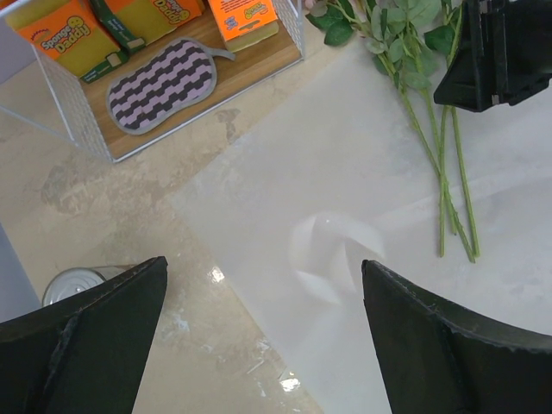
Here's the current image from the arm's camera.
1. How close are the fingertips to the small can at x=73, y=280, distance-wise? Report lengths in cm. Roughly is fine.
28
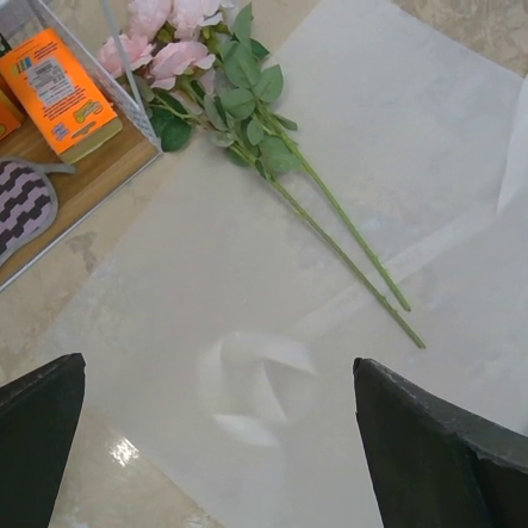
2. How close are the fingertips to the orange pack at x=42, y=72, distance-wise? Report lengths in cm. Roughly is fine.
44
